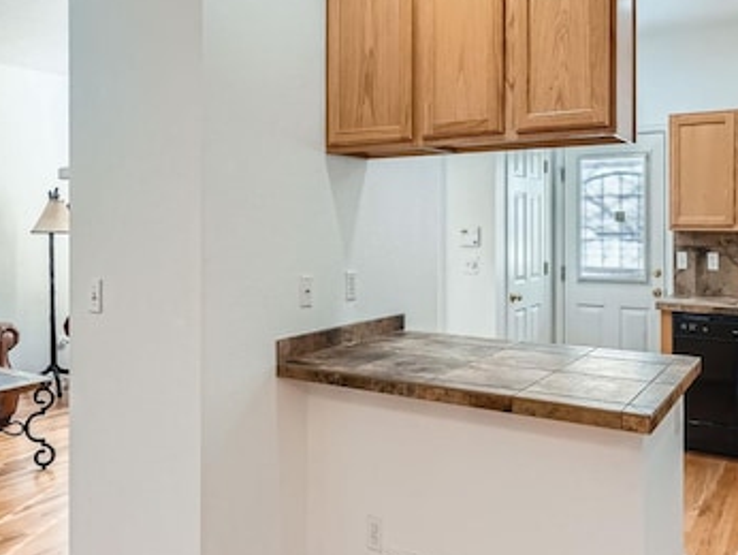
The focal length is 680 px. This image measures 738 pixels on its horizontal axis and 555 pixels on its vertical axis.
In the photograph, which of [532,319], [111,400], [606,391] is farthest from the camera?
[532,319]

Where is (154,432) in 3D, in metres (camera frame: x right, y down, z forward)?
(-0.70, 0.50, 2.30)

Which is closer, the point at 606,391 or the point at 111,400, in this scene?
the point at 606,391

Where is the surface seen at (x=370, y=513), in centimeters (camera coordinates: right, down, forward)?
(1, 82, 247)

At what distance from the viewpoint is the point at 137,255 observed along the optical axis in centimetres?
231

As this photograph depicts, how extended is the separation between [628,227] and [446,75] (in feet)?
11.0

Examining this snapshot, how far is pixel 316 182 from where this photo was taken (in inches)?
102

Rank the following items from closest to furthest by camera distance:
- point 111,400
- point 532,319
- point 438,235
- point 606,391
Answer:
point 606,391 < point 111,400 < point 438,235 < point 532,319

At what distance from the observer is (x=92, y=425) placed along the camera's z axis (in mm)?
2486

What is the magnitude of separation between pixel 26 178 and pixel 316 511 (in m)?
4.88

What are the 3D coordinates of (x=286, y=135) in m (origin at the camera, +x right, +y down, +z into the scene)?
(-0.29, -0.52, 2.44)

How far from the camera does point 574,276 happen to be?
542cm

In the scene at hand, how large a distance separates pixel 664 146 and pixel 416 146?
3261 millimetres

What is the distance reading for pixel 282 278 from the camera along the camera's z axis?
8.04 ft

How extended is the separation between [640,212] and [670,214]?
2.30 feet

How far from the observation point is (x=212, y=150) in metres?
2.15

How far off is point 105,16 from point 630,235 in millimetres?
4104

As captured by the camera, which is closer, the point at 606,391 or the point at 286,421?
the point at 606,391

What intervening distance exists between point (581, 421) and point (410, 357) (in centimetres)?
78

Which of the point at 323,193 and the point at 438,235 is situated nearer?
the point at 323,193

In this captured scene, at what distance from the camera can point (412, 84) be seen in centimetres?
238

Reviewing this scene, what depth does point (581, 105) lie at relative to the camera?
205cm

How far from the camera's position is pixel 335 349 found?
2656mm
